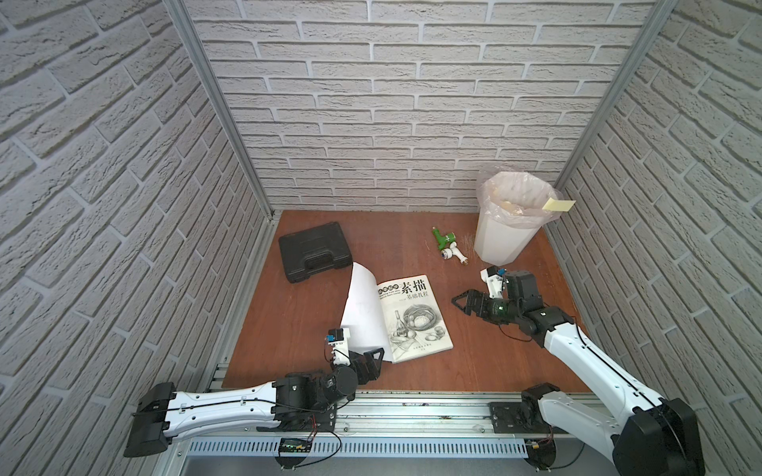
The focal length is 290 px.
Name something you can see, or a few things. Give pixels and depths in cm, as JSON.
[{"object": "white plastic tap", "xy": [453, 250], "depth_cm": 108.3}, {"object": "white trash bin", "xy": [510, 217], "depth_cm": 84.3}, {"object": "green plastic tap", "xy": [444, 242], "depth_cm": 111.7}, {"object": "yellow note on bin", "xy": [553, 205], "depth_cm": 87.8}, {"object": "black plastic tool case", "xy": [306, 254], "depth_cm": 102.1}]
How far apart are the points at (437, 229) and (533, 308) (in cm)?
57.0
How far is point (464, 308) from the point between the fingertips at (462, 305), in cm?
9.4
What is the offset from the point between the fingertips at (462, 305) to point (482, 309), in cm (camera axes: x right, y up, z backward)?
2.1, 1.5, 10.7
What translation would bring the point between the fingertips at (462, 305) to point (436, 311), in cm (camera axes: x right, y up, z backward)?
-6.0, -4.1, -9.9
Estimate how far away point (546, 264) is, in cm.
107.4
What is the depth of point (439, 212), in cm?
124.6
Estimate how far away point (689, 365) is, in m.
0.65
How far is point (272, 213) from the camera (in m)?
1.25
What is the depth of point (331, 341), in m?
0.71
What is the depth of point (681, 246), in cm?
66.4
